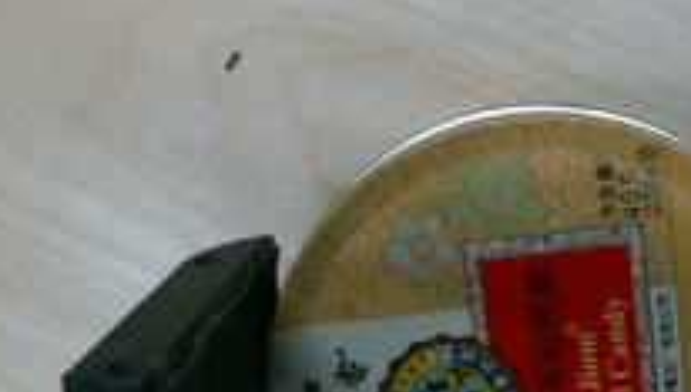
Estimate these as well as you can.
Is the spot at <675, 192> farther from the camera than the spot at <62, 189>, or is it the other way around? Reply in plain English.
In terms of distance to the camera, between the spot at <675, 192> and the spot at <62, 189> the larger belongs to the spot at <62, 189>.

Is the spot at <350, 246> farther from the camera than the spot at <72, 21>, or is it the other way around? Reply in plain English.
In terms of distance to the camera, between the spot at <350, 246> and the spot at <72, 21> the larger belongs to the spot at <72, 21>.

Not the pixel distance, the real one: how far is the spot at <350, 246> from the spot at <461, 169>? Reply in plain English.
distance from the spot at <350, 246> to the spot at <461, 169> is roughly 1.4 cm

I need to know if the spot at <461, 169> is closer than 4 cm to the camera.
no

How far from the camera would you say the spot at <457, 326> is? Reply in plain English.
The distance from the camera to the spot at <457, 326> comes out to 7.2 cm.

